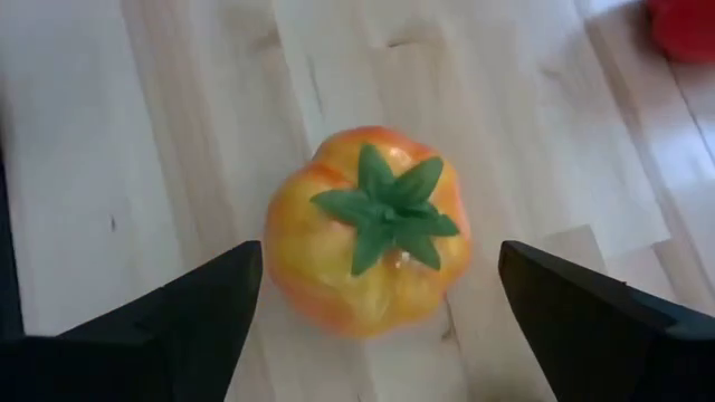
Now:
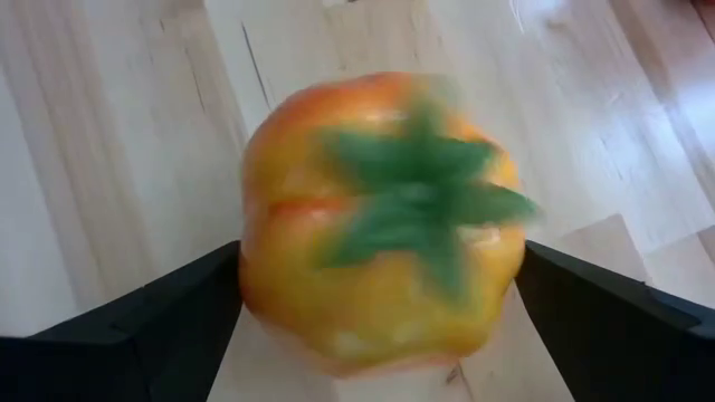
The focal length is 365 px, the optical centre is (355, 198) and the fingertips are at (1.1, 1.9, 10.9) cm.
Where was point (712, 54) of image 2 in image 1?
[679, 105]
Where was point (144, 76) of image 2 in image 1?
[235, 92]
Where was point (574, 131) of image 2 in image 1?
[557, 158]
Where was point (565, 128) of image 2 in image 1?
[551, 156]
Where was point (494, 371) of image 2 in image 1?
[478, 331]
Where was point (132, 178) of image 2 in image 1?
[223, 163]
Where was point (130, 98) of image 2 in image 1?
[224, 107]
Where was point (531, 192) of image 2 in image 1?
[519, 202]
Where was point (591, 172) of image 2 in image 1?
[569, 191]
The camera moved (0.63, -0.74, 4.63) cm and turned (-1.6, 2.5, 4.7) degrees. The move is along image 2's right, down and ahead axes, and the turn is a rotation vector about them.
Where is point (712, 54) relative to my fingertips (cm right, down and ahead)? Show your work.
Same point in image 1: (679, 105)
Lens distortion: small
Without the rotation = (679, 105) rotated by (1.6, -2.5, -4.7) degrees = (645, 73)
Parallax in x = 645 − 712 = -67 px
Pixels from centre = 645 − 355 = 290 px
Depth = (focal length × move right − pixels from centre × move ahead) ÷ parallax = (365 × 0.63 − 290 × 4.63) ÷ (-67) = (229.95 − 1342.7) ÷ (-67) = -1112.75 ÷ (-67) = 16.6 cm
Right of the camera ≈ 16.4 cm
Down from the camera ≈ -6.6 cm
Offset = (right, down, depth) − fingertips = (16.4, -6.6, 16.6) − (1.1, 1.9, 10.9) = (15.3, -8.5, 5.7) cm
Is that point where the fingertips would close? no
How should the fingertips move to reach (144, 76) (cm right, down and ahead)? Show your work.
Same point in image 1: (235, 92)
Lens distortion: small
Without the rotation = (235, 92) rotated by (1.6, -2.5, -4.7) degrees = (207, 90)
Parallax in x = 207 − 144 = 63 px
Pixels from centre = 207 − 355 = -148 px
Depth = (focal length × move right − pixels from centre × move ahead) ÷ parallax = (365 × 0.63 − (-148) × 4.63) ÷ 63 = (229.95 − (-685.24)) ÷ 63 = 915.19 ÷ 63 = 14.5 cm
Right of the camera = (x − centre x) × depth ÷ focal length = (144 − 355) × 14.5 ÷ 365 = -8.4 cm
Down from the camera = (y − centre y) × depth ÷ focal length = (76 − 198) × 14.5 ÷ 365 = -4.8 cm
Offset = (right, down, depth) − fingertips = (-8.4, -4.8, 14.5) − (1.1, 1.9, 10.9) = (-9.5, -6.7, 3.6) cm
Is that point where the fingertips would close? no
